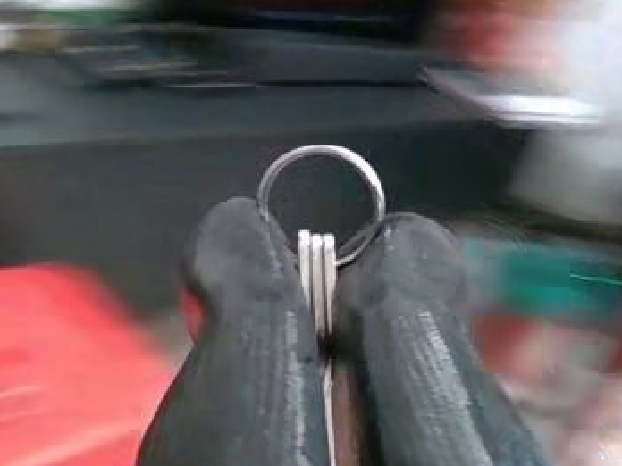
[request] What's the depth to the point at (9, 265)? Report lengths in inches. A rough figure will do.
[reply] It's about 34 in away.
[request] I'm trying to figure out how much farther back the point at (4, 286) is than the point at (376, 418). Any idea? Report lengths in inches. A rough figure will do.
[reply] That's about 28 in.
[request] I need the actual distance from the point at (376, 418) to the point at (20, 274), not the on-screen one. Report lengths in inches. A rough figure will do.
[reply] Roughly 31 in in a straight line.
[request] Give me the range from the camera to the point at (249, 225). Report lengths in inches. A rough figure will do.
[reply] I'd say 4 in.
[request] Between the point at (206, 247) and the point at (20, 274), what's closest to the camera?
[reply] It's the point at (206, 247).
